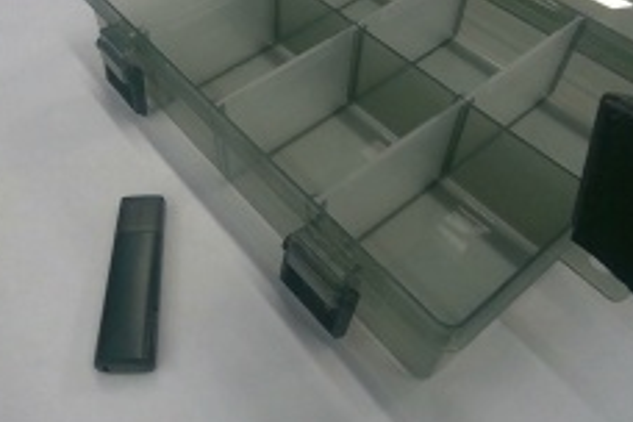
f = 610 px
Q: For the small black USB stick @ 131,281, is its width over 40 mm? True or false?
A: false
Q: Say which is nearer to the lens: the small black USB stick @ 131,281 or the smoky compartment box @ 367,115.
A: small black USB stick
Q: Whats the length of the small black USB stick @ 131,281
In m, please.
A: 0.061
